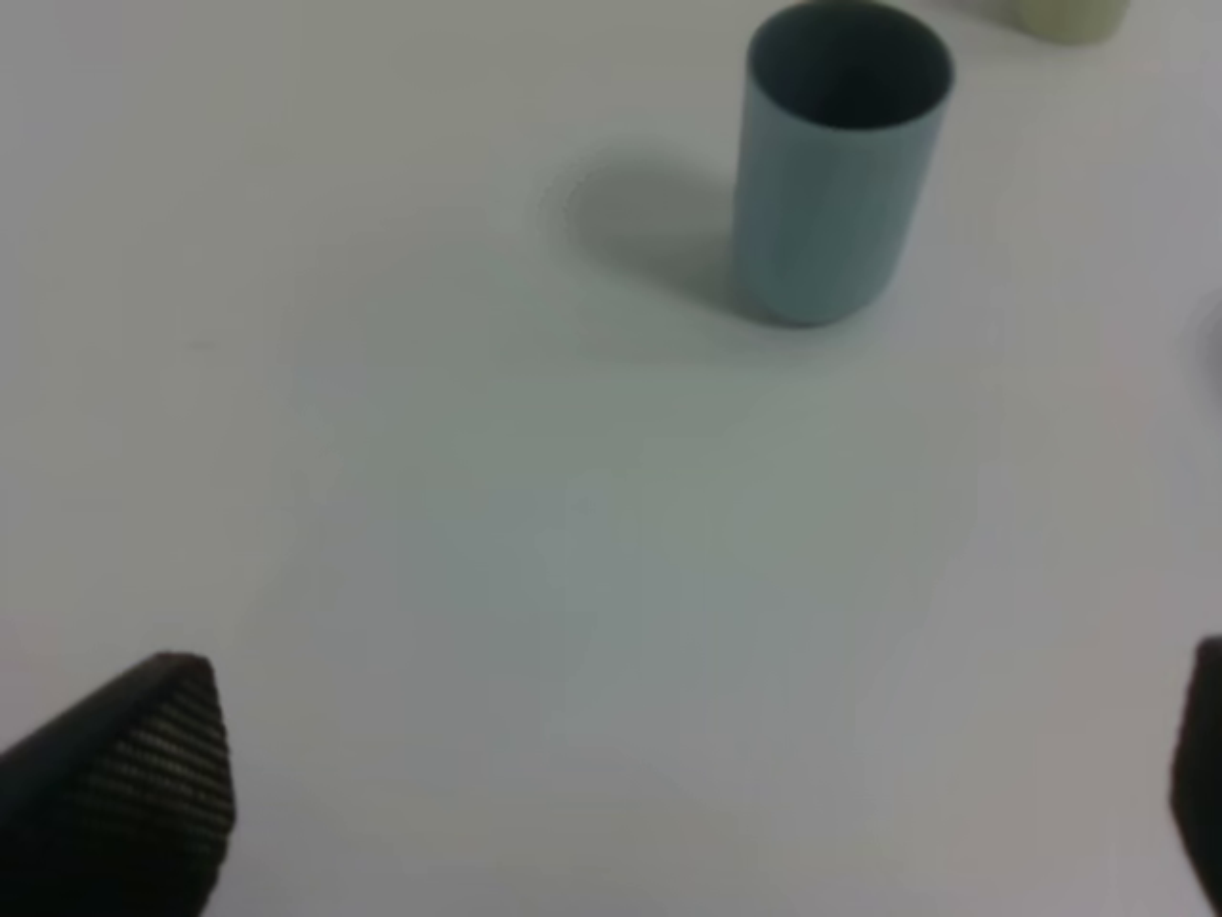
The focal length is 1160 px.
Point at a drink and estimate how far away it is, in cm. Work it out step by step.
Location: (842, 165)
Edge pixels: (739, 153), (925, 172)
Apparent size = sqrt((925 - 739)^2 + (172 - 153)^2) = 187 px
Actual size ≈ 6.1 cm
Depth = focal length * actual size / apparent size = 1160 * 6.1 / 187 = 37.8 cm
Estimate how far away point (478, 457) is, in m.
0.39
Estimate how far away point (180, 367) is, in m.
0.41
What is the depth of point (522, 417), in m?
0.40
